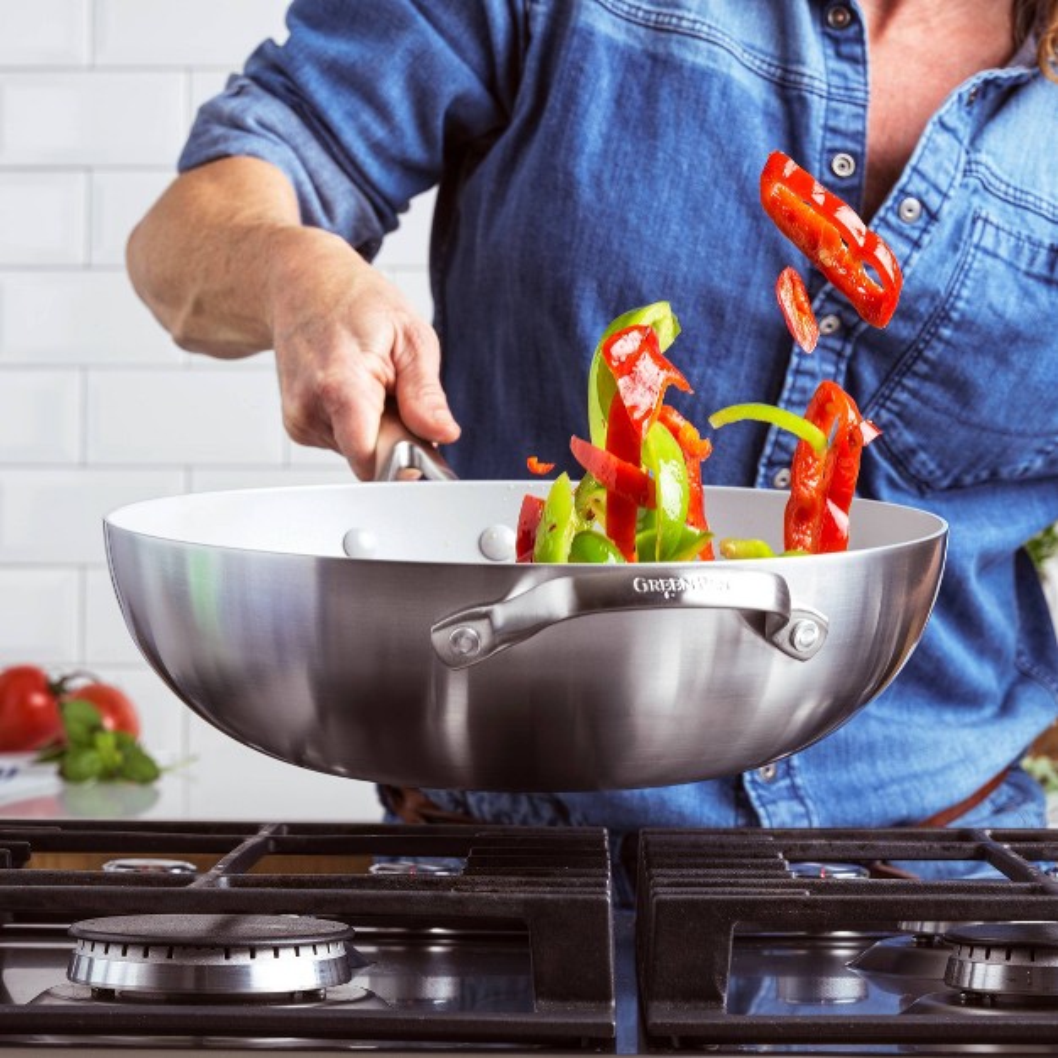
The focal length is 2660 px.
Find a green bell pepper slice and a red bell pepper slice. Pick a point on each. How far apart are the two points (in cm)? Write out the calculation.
Green bell pepper slice: at (604, 374), depth ≈ 99.4 cm
Red bell pepper slice: at (832, 239), depth ≈ 104.6 cm
Offset in the image plane ≈ 10.7 cm
Depth offset = 104.6 - 99.4 = 5.2 cm
Total distance = sqrt(offset in the image plane^2 + depth offset^2) = sqrt(10.7^2 + 5.2^2) = 11.9 cm
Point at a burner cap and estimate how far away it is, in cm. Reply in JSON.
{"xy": [210, 955], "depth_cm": 89.5}
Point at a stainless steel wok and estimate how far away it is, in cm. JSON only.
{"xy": [511, 636], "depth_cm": 86.6}
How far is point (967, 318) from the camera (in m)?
1.308
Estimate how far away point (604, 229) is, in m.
1.319
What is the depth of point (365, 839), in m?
1.056
